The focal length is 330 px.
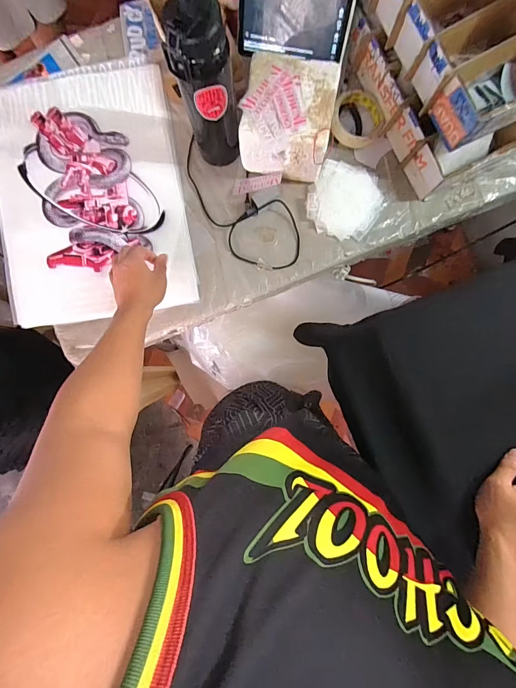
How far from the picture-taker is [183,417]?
1.330 meters

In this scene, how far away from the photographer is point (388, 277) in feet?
4.454

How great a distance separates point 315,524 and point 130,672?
0.117 meters

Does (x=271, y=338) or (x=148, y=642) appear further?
(x=271, y=338)

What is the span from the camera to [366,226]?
0.608 metres

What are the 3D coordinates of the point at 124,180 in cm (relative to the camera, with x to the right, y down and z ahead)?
(-24.8, -30.5, 62.3)

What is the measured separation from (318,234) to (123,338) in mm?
389

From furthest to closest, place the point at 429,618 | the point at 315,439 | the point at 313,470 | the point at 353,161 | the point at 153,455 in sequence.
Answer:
the point at 153,455
the point at 353,161
the point at 315,439
the point at 313,470
the point at 429,618

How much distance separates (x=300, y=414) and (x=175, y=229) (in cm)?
42.2

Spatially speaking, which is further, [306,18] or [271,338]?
[271,338]

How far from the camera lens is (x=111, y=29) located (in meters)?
0.631

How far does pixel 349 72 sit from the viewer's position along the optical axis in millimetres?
617

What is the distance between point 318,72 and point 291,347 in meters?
0.520

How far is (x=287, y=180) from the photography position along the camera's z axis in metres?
0.612

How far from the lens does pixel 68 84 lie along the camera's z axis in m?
0.628

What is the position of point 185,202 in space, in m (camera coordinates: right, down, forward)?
(-0.135, -0.264, 0.624)

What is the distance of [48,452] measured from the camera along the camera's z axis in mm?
289

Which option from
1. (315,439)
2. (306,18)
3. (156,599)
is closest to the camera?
(156,599)

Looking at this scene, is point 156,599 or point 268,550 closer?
point 156,599

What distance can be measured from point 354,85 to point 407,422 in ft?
2.005

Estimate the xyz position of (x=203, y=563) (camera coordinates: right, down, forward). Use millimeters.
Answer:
(-26, 107, 163)

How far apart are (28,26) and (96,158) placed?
0.755m

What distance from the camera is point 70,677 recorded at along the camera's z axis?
12.3 centimetres
